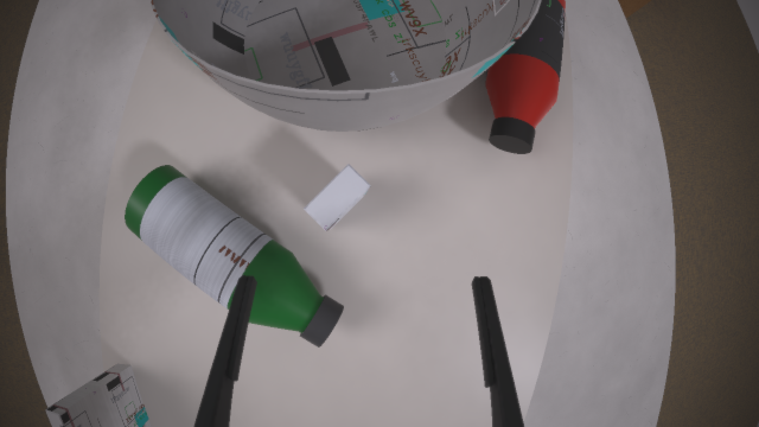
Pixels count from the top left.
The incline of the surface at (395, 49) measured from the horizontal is 0°.
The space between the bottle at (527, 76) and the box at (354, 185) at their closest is 3.5 inches.
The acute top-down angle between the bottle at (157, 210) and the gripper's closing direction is 33°.
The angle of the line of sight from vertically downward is 6°.
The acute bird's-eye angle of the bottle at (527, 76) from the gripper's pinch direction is 72°.
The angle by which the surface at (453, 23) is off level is 68°.
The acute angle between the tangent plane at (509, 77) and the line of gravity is 38°.
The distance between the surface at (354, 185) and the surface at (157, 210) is 4.4 inches.
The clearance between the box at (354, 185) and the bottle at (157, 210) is 1.0 inches.
